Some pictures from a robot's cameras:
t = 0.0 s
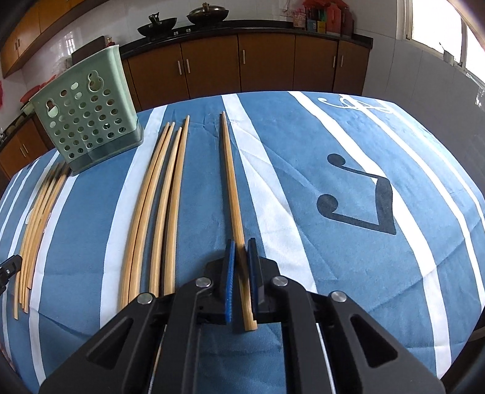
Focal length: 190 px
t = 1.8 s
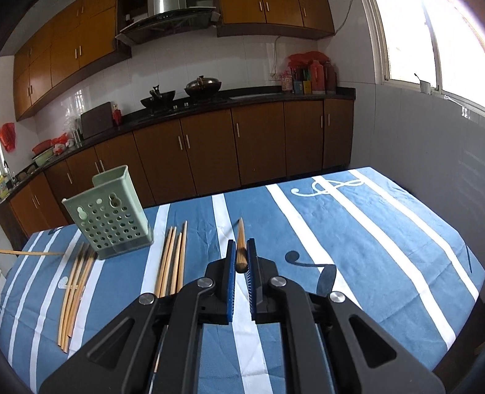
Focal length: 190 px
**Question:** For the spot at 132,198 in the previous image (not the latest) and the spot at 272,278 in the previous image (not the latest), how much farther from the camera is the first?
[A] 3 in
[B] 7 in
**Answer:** [A]

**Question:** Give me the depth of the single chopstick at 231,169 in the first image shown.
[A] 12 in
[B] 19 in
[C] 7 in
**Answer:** [C]

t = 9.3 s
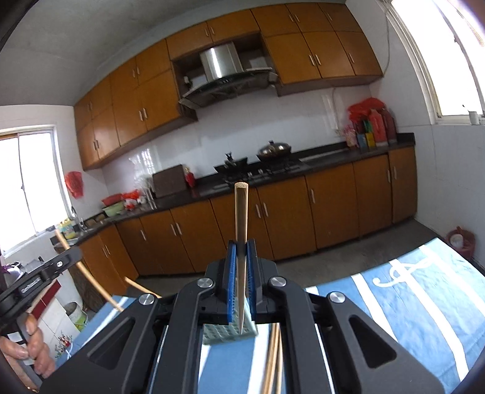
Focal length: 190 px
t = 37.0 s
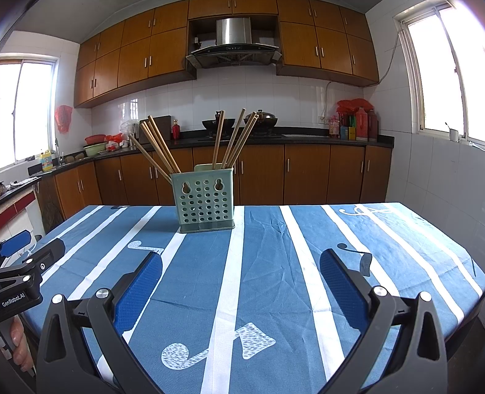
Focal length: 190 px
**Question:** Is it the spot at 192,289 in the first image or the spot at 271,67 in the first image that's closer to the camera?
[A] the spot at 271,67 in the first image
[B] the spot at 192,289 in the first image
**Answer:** [B]

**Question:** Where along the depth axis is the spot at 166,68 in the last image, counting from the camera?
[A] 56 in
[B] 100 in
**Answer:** [A]

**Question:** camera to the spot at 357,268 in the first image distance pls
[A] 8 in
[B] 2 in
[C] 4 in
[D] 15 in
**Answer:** [C]

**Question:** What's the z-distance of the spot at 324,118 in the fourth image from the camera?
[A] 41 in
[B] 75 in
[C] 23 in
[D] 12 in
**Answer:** [B]

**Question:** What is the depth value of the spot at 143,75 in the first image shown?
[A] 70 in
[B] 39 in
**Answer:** [B]

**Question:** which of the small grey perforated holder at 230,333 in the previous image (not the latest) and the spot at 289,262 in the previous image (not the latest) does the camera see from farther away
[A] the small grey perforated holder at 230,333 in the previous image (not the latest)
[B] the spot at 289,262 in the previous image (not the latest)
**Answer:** [B]

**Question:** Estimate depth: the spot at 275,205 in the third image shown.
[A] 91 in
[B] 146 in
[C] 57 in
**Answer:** [C]

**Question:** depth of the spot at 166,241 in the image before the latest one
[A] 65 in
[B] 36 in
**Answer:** [A]

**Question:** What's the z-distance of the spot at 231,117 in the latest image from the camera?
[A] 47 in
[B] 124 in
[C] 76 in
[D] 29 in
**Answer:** [C]

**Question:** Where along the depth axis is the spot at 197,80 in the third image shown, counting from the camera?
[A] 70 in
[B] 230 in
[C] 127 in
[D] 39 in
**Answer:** [A]

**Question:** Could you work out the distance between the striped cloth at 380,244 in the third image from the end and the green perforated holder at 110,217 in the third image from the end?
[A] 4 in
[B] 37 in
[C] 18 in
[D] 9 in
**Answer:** [C]

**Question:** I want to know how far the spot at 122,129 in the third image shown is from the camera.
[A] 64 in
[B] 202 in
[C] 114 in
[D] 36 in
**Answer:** [A]

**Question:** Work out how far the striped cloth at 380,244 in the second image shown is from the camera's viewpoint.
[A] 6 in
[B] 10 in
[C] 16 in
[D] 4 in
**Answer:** [B]

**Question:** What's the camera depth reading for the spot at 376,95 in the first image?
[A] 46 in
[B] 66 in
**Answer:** [A]

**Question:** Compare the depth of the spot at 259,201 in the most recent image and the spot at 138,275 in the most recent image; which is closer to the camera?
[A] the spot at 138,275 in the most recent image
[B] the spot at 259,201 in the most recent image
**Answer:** [A]

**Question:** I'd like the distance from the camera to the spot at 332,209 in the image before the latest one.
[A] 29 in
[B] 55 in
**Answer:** [B]

